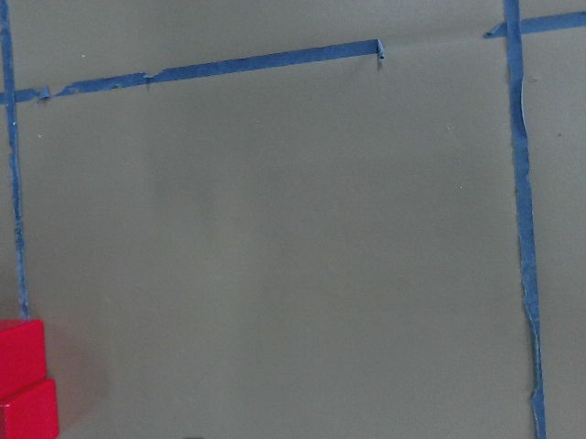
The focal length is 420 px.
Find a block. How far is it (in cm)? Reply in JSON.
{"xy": [23, 363], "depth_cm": 33.2}
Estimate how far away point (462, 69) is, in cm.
29.8
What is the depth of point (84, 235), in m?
0.350
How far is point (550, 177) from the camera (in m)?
0.289
